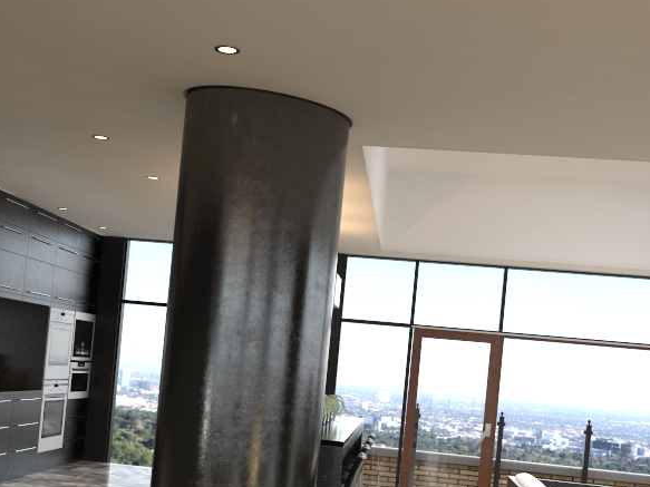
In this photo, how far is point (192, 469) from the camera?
14.2 feet

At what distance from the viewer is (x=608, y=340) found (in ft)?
34.1

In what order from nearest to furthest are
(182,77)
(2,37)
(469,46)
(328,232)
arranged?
(469,46), (2,37), (182,77), (328,232)

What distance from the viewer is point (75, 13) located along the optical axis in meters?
3.71

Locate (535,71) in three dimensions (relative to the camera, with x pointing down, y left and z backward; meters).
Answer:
(-0.66, -0.81, -4.00)

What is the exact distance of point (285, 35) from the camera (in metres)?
3.78

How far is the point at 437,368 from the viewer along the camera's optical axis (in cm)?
1043

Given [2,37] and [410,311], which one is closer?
[2,37]

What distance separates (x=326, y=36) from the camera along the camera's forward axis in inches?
148

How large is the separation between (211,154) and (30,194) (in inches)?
167

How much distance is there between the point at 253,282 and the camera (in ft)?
14.6

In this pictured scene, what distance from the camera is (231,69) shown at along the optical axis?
168 inches

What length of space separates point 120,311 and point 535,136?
22.3 feet

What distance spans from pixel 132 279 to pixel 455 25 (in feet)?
25.8

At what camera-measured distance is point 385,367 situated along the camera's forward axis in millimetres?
10553

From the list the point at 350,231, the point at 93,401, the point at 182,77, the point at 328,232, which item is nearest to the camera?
the point at 182,77

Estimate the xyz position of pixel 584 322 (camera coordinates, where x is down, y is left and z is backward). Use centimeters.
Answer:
(84, -269, -1045)

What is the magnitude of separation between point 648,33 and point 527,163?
635 centimetres

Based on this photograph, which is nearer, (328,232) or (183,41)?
(183,41)

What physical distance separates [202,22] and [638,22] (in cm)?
150

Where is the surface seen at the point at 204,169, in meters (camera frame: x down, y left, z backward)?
(-0.33, 0.55, -4.49)

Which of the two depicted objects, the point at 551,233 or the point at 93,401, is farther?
the point at 93,401

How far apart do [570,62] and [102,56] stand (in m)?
1.89
